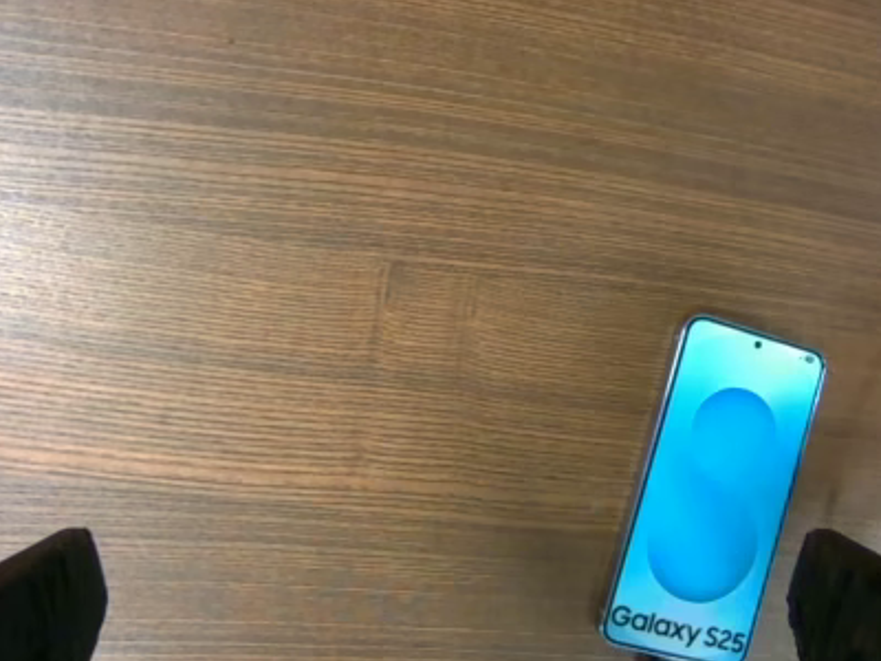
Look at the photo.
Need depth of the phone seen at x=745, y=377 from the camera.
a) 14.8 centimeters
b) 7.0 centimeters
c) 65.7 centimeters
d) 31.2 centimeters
d

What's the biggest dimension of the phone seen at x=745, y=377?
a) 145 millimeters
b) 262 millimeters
a

